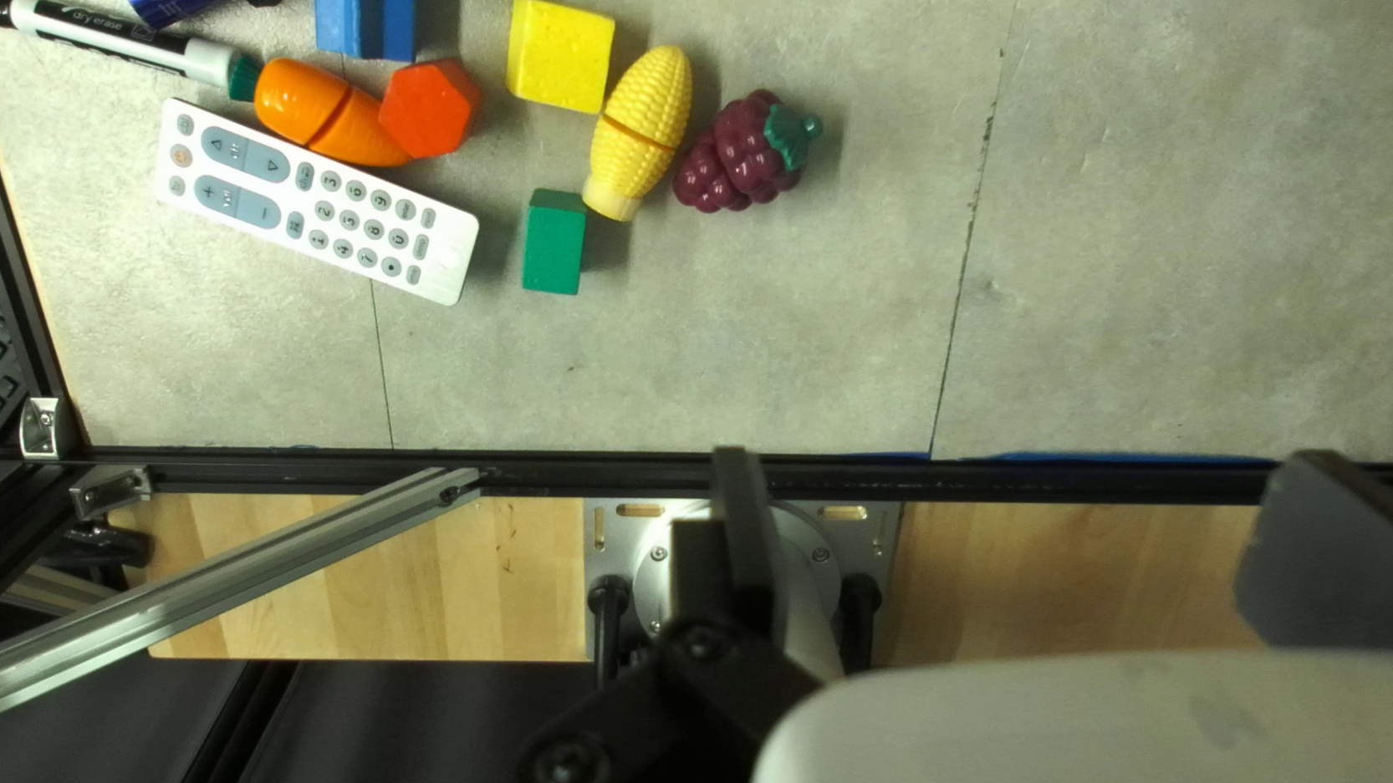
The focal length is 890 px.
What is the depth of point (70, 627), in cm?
35.9
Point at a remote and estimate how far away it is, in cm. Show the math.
Position in the image: (237, 176)
Edge pixels: (159, 146), (468, 262)
Apparent size = √((468 - 159)² + (262 - 146)²) = 330 px
Actual size ≈ 14.9 cm
Depth = focal length × actual size / apparent size = 890 × 14.9 / 330 = 40.2 cm
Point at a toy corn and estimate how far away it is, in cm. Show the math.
Position in the image: (638, 136)
Edge pixels: (598, 212), (680, 49)
Apparent size = √((680 - 598)² + (212 - 49)²) = 182 px
Actual size ≈ 7.8 cm
Depth = focal length × actual size / apparent size = 890 × 7.8 / 182 = 38.1 cm
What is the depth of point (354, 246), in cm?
42.8
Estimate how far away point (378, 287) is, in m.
0.465
